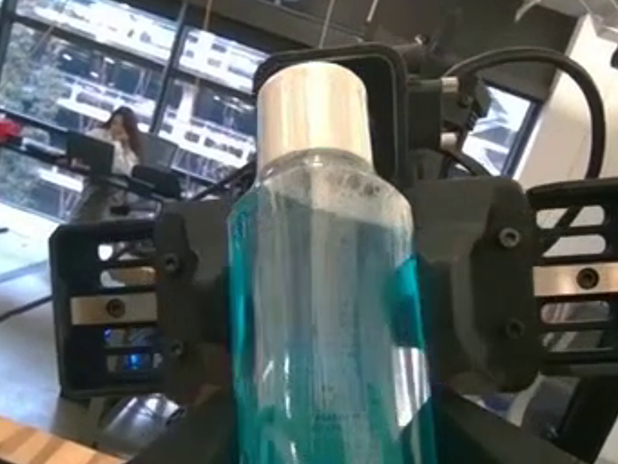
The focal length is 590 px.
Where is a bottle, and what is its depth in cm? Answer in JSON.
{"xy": [337, 450], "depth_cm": 8.7}
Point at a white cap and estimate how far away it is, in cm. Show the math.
Location: (312, 96)
Opposite edges: (257, 119), (366, 110)
Span in pixels = sqrt((366 - 257)^2 + (119 - 110)^2) = 109 px
Real span: about 2.1 cm
Distance from the camera = focal length * real span / span in pixels = 590 * 2.1 / 109 = 11.4 cm
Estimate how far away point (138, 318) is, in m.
0.187
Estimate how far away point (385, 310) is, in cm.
9.6
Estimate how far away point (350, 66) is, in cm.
17.8
